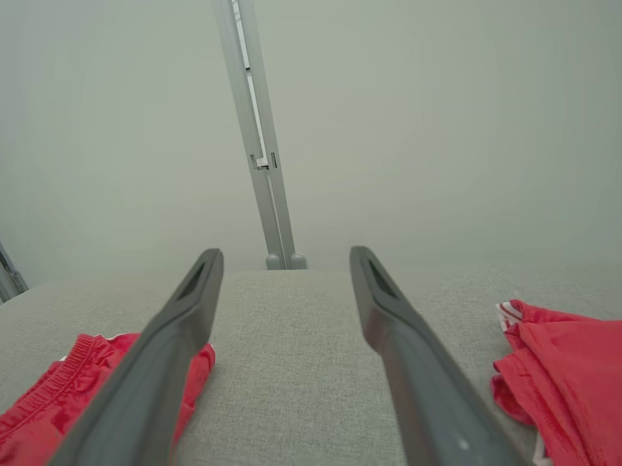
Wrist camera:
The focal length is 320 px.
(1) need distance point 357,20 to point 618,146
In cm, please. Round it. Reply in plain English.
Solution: Approximately 52 cm.
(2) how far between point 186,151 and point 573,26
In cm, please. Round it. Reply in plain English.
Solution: About 78 cm, straight-line.
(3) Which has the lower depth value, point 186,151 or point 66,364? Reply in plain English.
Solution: Point 66,364 is closer to the camera.
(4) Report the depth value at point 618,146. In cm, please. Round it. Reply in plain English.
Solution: Depth: 62 cm.
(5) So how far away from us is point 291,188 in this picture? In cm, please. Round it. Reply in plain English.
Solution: About 76 cm from the camera.
